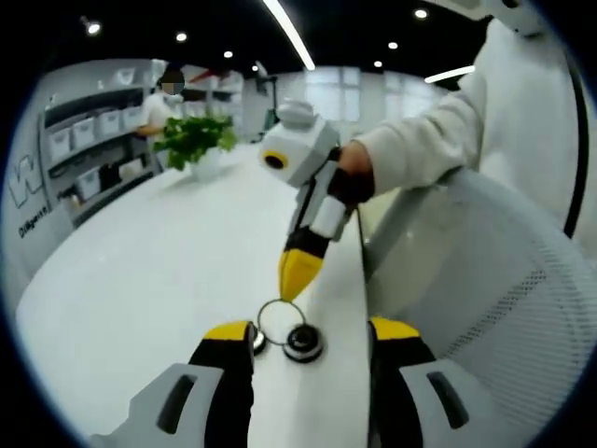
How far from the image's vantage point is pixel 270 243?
1.162 ft

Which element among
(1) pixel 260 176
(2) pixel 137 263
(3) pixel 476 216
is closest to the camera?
(3) pixel 476 216

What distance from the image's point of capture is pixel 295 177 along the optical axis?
212 mm

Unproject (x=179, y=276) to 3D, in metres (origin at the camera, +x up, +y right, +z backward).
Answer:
(-0.079, -0.209, -0.275)

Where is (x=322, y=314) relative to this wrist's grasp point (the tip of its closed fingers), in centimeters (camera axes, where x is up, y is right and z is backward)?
(-4.4, 1.7, -11.0)

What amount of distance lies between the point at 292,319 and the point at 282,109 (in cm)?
23.1

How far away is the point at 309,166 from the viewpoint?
0.624 ft

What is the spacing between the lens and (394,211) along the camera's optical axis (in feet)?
0.966

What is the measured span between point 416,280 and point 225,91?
424.9cm

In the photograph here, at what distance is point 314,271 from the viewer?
16.7 centimetres

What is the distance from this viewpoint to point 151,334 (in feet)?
0.578

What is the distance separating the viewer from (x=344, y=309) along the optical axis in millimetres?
230

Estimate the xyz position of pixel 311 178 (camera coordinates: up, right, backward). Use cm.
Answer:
(5.5, 0.6, -20.9)

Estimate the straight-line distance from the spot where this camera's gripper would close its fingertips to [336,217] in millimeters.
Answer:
88

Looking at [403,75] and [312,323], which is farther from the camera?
[403,75]

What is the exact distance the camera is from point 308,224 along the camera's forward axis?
0.557 ft

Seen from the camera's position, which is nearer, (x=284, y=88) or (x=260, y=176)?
(x=260, y=176)

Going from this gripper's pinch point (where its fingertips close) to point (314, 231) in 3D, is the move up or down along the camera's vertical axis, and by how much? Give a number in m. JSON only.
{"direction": "up", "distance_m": 0.056}

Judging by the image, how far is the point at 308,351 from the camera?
0.168 m

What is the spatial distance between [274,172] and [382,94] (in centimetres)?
530.8

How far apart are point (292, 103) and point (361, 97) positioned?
517.5cm

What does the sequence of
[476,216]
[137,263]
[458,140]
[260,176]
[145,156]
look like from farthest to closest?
[145,156] > [260,176] > [137,263] > [458,140] > [476,216]

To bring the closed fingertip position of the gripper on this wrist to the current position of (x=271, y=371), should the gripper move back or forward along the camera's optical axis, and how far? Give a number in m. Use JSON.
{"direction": "forward", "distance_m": 0.046}

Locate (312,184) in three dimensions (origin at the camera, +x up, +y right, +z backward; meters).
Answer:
(0.049, 0.007, -0.214)

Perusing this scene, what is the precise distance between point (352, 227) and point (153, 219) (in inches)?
21.53

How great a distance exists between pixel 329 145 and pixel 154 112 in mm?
1842

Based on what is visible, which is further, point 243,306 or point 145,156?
point 145,156
